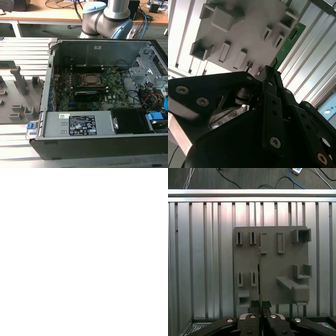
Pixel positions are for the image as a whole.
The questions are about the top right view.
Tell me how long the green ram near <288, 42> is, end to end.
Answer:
5.7cm.
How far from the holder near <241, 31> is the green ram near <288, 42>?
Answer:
21.9cm.
